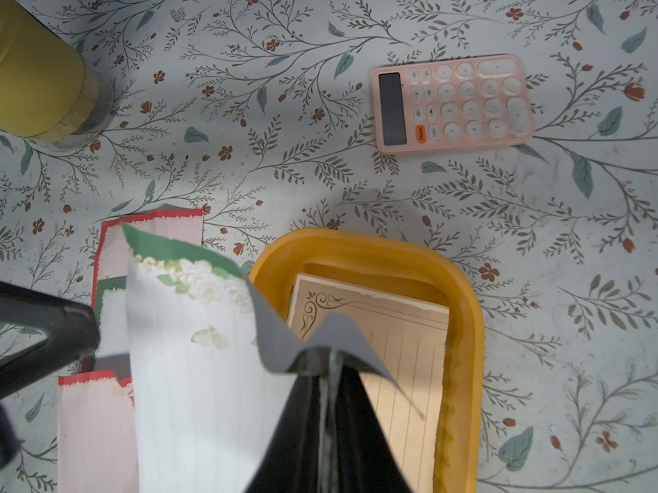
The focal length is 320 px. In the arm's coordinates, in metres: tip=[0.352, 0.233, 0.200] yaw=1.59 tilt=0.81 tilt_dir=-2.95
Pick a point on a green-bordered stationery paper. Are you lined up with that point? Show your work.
Green-bordered stationery paper: pixel (196, 368)
Spot straight below the gripper: (334, 386)
Gap right in the image: about -0.054 m
Gap up in the image: about 0.001 m
Image right, in the arm's axes = (cos(yaw), sin(yaw)) = (cos(1.59), sin(1.59)) = (-0.019, 1.000)
Image up, in the arm's axes = (-sin(yaw), cos(yaw)) = (-1.000, -0.019)
Move = gap right * image right + gap up * image up = -0.054 * (-0.019, 1.000) + 0.001 * (-1.000, -0.019) = (0.000, -0.054) m
Target = tip + move = (0.352, 0.233) + (0.000, -0.054) = (0.352, 0.179) m
Length of the move = sqrt(0.000^2 + (-0.054)^2) = 0.054 m
Lined up (within 0.02 m)? 0.054 >= 0.02, so no
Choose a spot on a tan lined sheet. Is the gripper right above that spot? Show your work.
Tan lined sheet: pixel (402, 343)
Spot straight below the gripper: (334, 386)
Gap right in the image: about 0.024 m
Gap up in the image: about 0.002 m
Image right, in the arm's axes = (cos(yaw), sin(yaw)) = (cos(1.59), sin(1.59)) = (-0.019, 1.000)
Image up, in the arm's axes = (-sin(yaw), cos(yaw)) = (-1.000, -0.019)
Move = gap right * image right + gap up * image up = 0.024 * (-0.019, 1.000) + 0.002 * (-1.000, -0.019) = (-0.002, 0.024) m
Target = tip + move = (0.352, 0.233) + (-0.002, 0.024) = (0.350, 0.257) m
Length of the move = sqrt((-0.002)^2 + 0.024^2) = 0.024 m
Lined up (within 0.02 m)? 0.024 >= 0.02, so no
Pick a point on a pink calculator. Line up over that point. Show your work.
Pink calculator: pixel (455, 102)
Spot straight below the gripper: (334, 386)
Gap right in the image: about 0.085 m
Gap up in the image: about 0.202 m
Image right, in the arm's axes = (cos(yaw), sin(yaw)) = (cos(1.59), sin(1.59)) = (-0.019, 1.000)
Image up, in the arm's axes = (-sin(yaw), cos(yaw)) = (-1.000, -0.019)
Move = gap right * image right + gap up * image up = 0.085 * (-0.019, 1.000) + 0.202 * (-1.000, -0.019) = (-0.204, 0.081) m
Target = tip + move = (0.352, 0.233) + (-0.204, 0.081) = (0.148, 0.314) m
Length of the move = sqrt((-0.204)^2 + 0.081^2) = 0.219 m
Lined up already (within 0.02 m)? 0.219 >= 0.02, so no
